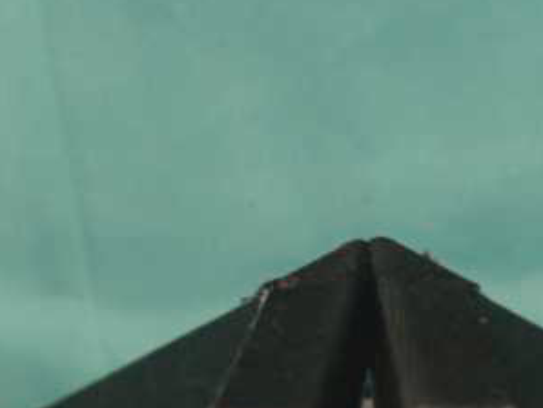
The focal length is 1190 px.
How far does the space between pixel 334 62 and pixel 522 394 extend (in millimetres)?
324

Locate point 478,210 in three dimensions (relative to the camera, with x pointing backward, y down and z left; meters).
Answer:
(-0.411, 0.002, -0.072)

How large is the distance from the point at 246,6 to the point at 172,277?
103 millimetres

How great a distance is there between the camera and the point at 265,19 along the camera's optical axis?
0.401m

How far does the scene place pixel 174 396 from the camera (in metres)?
0.085

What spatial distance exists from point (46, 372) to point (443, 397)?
38.7 centimetres

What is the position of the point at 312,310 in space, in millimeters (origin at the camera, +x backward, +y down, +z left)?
(-108, 10, -4)

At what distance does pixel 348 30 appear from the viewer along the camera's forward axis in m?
0.398

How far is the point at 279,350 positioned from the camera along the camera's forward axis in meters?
0.096

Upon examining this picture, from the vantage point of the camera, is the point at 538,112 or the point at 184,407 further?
the point at 538,112

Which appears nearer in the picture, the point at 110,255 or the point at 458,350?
the point at 458,350

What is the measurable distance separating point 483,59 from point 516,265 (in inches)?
2.96

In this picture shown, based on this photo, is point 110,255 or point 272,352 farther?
point 110,255

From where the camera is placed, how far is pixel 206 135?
417 mm

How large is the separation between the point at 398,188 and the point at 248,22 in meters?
0.077

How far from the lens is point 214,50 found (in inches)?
16.01

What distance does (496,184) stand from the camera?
16.04 inches

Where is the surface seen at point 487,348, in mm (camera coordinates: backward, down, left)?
(-93, 12, -17)

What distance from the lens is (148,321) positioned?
442 millimetres

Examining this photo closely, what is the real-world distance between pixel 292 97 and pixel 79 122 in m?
0.076

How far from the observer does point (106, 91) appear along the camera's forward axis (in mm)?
417
